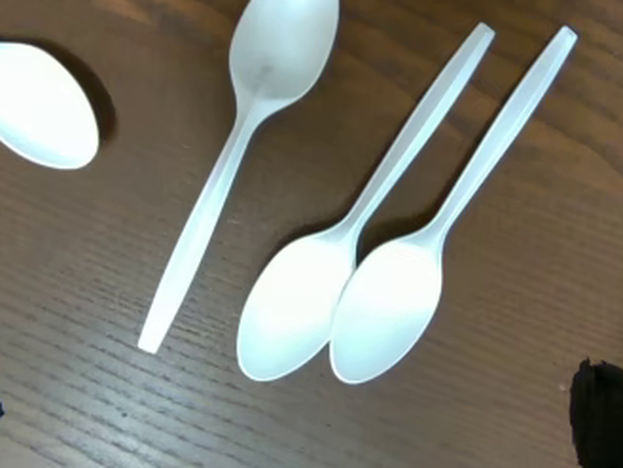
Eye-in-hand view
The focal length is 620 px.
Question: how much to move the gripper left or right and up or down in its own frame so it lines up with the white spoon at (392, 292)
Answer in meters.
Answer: Right 0.046 m, down 0.073 m

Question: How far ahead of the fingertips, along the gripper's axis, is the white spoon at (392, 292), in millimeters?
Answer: 125 mm

